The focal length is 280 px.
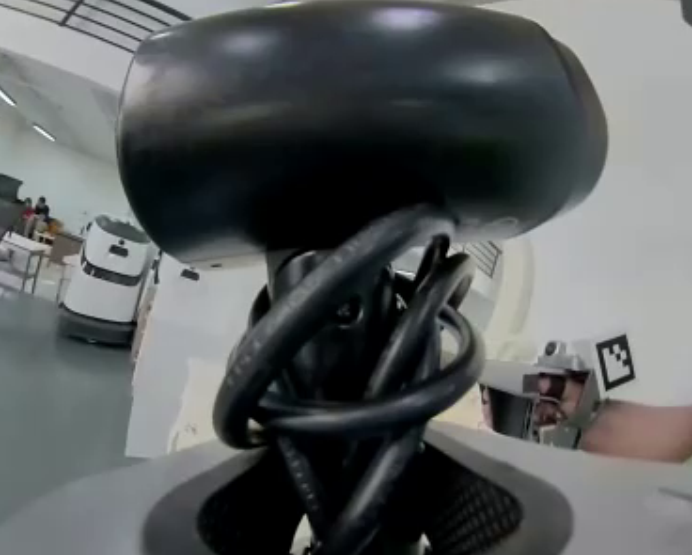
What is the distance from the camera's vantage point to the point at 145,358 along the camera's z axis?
1122 millimetres

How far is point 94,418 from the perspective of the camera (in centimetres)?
121.7

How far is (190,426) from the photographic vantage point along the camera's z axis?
2.146ft

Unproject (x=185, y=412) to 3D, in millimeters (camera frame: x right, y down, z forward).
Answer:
(-462, 387, 705)

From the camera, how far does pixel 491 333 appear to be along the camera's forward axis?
55.9 centimetres

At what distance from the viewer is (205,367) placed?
34.91 inches

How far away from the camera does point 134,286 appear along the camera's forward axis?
2.160 metres

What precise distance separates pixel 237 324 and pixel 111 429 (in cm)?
99.8

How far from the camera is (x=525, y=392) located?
0.258m

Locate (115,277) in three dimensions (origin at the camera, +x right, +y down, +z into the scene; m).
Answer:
(-1.939, -0.009, 2.015)

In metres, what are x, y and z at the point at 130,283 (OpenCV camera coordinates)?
(-1.862, 0.041, 2.120)

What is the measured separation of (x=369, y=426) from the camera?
0.231 feet

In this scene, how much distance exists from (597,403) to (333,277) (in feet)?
1.047

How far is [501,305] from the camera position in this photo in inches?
22.27
